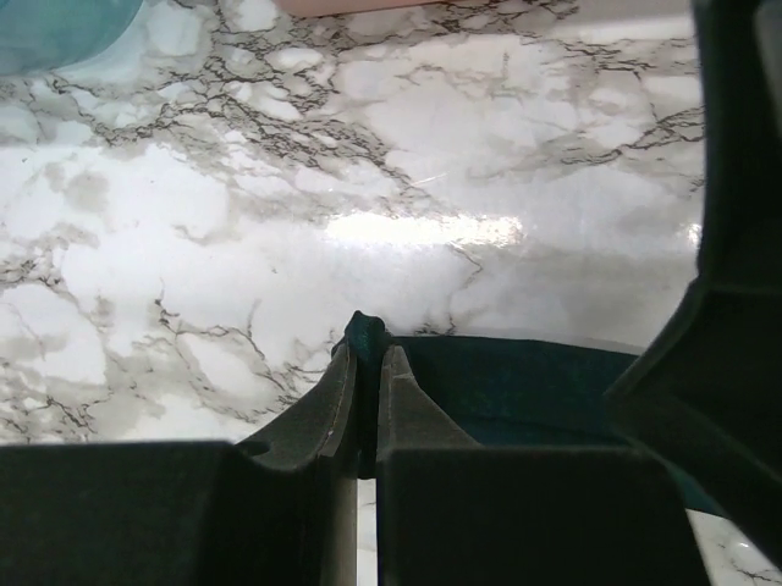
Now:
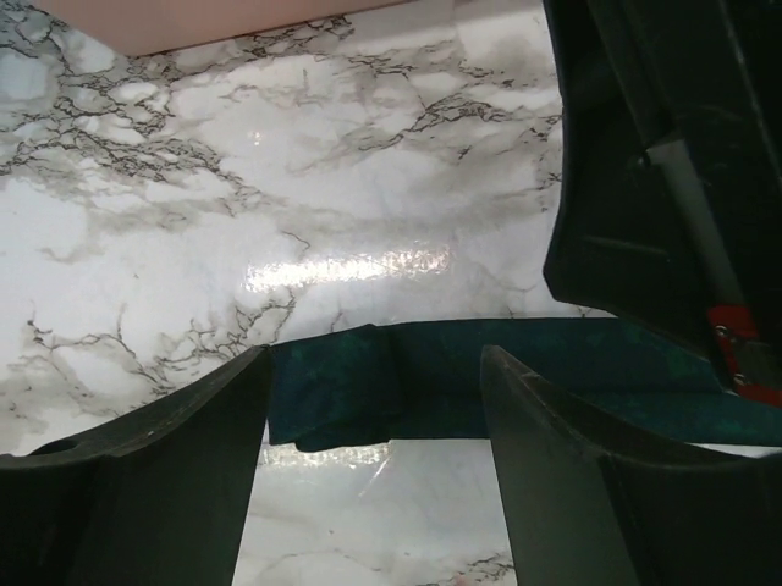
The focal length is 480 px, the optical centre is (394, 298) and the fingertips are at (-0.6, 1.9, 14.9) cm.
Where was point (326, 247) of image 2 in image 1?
[502, 274]
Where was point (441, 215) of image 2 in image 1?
[655, 257]
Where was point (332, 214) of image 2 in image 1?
[516, 236]
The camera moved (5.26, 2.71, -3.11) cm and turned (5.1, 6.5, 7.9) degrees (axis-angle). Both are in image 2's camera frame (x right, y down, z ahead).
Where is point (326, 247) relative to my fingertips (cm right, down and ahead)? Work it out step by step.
Same point in image 1: (502, 274)
Lens distortion: small
Corrected for the turn = (502, 274) rotated by (-5.1, -6.5, -7.9) degrees = (445, 306)
Shift in x = 445 - 326 = 119 px
Pixels from centre = 445 - 394 = 51 px
Depth = (focal length * move right - pixels from centre * move ahead) / shift = (480 * 5.26 - 51 * (-3.11)) / 119 = (2524.8 - (-158.61)) / 119 = 2683.41 / 119 = 22.5 cm
Right of the camera = (x - centre x) * depth / focal length = (326 - 394) * 22.5 / 480 = -3.2 cm
Down from the camera = (y - centre y) * depth / focal length = (247 - 298) * 22.5 / 480 = -2.4 cm
From the fingertips = (right, down, depth) - fingertips = (-3.2, -2.4, 22.5) - (-0.6, 1.9, 14.9) = (-2.6, -4.3, 7.6) cm
Would closing now pinch that exact spot? no
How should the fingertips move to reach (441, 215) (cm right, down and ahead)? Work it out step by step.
Same point in image 1: (655, 257)
Lens distortion: small
Corrected for the turn = (655, 257) rotated by (-5.1, -6.5, -7.9) degrees = (582, 271)
Shift in x = 582 - 441 = 141 px
Pixels from centre = 582 - 394 = 188 px
Depth = (focal length * move right - pixels from centre * move ahead) / shift = (480 * 5.26 - 188 * (-3.11)) / 141 = (2524.8 - (-584.68)) / 141 = 3109.48 / 141 = 22.1 cm
Right of the camera = (x - centre x) * depth / focal length = (441 - 394) * 22.1 / 480 = 2.2 cm
Down from the camera = (y - centre y) * depth / focal length = (215 - 298) * 22.1 / 480 = -3.8 cm
From the fingertips = (right, down, depth) - fingertips = (2.2, -3.8, 22.1) - (-0.6, 1.9, 14.9) = (2.8, -5.7, 7.2) cm
Would closing now pinch that exact spot? no
